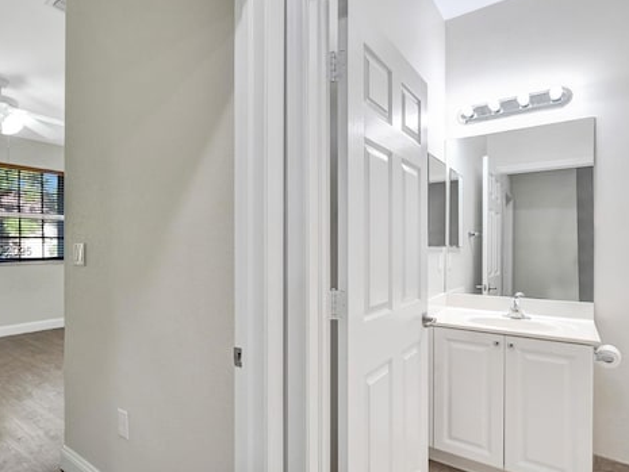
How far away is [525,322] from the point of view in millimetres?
2325

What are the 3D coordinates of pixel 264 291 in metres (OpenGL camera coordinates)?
(-0.14, -0.15, -1.08)

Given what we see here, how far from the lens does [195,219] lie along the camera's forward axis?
134 cm

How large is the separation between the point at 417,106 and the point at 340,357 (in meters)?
1.12

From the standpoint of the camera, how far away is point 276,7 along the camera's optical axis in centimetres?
111

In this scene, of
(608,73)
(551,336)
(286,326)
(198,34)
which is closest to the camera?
(286,326)

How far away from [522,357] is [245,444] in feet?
4.91

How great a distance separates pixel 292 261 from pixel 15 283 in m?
5.41

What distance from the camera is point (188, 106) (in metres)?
1.38

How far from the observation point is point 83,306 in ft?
6.18

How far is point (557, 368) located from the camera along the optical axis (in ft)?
6.25

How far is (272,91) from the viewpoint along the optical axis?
109 cm

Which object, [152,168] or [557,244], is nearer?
[152,168]

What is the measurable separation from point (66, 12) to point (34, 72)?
64.4 inches

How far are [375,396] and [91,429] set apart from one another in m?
1.42

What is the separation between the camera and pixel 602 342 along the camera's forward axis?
232cm

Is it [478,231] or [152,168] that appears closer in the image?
[152,168]

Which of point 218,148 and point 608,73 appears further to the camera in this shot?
point 608,73

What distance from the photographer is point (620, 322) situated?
7.57ft

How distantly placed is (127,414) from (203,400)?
1.81 feet

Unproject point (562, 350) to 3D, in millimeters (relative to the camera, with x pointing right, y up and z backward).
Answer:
(1142, -537, -1897)

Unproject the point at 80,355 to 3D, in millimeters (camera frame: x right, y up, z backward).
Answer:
(-1170, -594, -1885)

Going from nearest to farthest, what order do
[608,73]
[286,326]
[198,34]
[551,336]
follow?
[286,326] → [198,34] → [551,336] → [608,73]
